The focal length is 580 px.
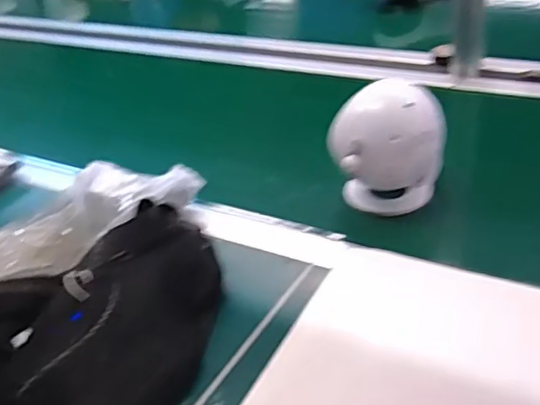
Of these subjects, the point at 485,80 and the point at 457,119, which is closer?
the point at 485,80

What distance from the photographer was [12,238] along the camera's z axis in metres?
0.604

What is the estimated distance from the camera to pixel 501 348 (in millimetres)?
463

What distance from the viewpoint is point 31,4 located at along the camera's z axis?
2.166 meters

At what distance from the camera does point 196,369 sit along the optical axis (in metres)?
0.470

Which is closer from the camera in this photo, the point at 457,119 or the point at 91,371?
the point at 91,371

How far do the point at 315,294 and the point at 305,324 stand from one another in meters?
0.039

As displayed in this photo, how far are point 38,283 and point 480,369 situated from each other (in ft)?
1.134

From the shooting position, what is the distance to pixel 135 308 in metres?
0.467

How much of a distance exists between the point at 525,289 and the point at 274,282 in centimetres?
23.2

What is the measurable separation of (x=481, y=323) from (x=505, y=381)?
0.078 metres

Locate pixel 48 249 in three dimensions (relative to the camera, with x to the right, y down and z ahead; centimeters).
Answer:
(-22.1, 4.8, 59.8)

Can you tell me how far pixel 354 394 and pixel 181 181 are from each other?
0.311 meters

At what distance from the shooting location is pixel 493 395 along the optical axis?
414mm

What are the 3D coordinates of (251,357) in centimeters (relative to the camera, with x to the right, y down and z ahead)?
(-1.5, 12.9, 47.8)

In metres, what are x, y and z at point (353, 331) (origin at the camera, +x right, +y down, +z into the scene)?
(0.073, 0.112, 0.496)

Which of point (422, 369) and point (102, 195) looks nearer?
point (422, 369)

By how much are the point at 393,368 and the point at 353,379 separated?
0.116 feet

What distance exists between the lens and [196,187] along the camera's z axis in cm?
65.6

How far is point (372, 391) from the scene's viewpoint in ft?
1.439

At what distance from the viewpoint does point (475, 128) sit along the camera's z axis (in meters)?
0.979

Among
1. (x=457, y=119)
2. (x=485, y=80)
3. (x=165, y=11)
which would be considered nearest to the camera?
(x=485, y=80)

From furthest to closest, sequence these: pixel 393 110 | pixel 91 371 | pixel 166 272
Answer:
pixel 393 110 → pixel 166 272 → pixel 91 371
